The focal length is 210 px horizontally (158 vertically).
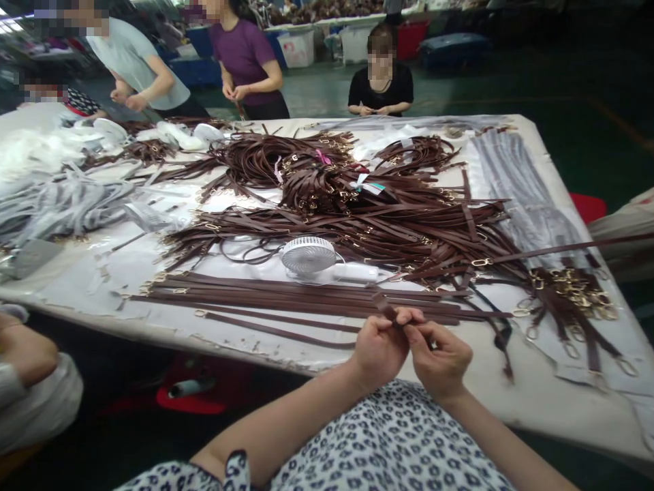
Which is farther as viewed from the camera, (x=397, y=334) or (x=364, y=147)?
(x=364, y=147)

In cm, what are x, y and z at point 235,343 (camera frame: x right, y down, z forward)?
(-27.4, 39.3, 65.4)

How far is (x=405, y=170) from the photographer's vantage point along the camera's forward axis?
3.457 feet

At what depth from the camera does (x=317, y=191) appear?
0.835m

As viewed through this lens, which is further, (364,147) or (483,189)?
(364,147)

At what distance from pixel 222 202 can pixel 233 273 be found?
0.558 meters

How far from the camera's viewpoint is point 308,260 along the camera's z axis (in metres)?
0.650

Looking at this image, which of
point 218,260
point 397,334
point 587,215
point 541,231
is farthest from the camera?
point 587,215

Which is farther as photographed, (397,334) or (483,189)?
(483,189)

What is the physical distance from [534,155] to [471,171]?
1.209 feet

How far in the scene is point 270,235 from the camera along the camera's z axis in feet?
2.950

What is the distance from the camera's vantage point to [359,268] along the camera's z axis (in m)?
0.730

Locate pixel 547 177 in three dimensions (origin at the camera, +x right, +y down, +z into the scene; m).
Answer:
(1.025, -0.420, 0.966)

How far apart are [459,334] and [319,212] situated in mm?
734

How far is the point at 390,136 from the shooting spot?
4.162ft

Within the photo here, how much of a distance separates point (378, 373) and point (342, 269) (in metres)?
0.477

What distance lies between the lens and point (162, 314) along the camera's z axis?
2.501 ft

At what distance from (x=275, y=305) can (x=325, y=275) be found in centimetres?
21.3

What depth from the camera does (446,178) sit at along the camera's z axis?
1025 millimetres

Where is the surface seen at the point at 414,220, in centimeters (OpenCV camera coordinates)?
(32.9, -12.4, 79.6)

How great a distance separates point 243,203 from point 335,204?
0.515 meters

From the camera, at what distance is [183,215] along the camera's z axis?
1120 mm

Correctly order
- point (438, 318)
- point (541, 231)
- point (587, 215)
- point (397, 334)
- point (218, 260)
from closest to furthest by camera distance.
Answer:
point (397, 334)
point (438, 318)
point (541, 231)
point (218, 260)
point (587, 215)
